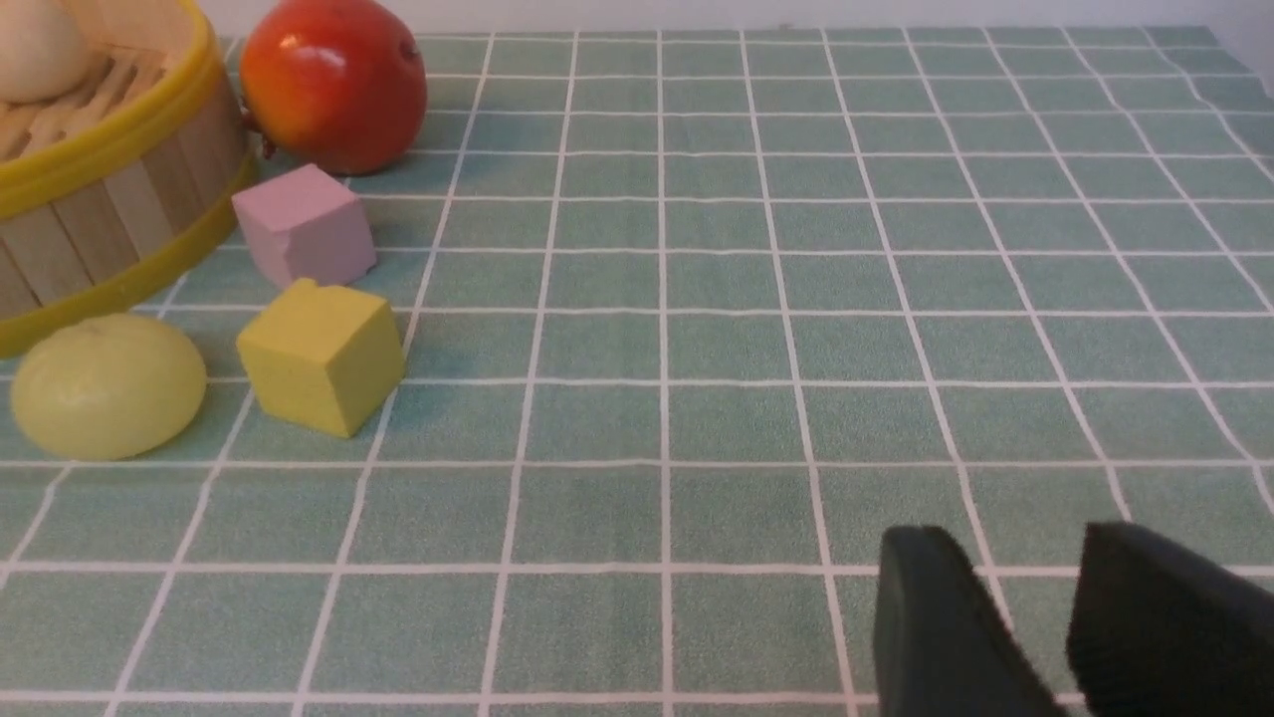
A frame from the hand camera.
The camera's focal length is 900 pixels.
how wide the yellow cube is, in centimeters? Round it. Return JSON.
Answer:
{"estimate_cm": 5}
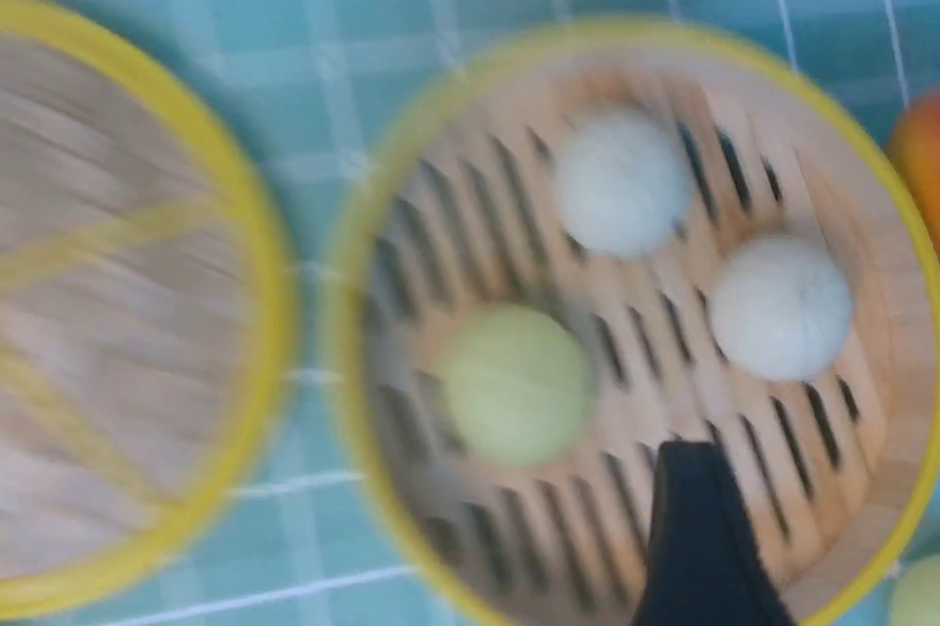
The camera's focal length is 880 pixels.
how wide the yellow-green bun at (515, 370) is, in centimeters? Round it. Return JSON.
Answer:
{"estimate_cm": 5}
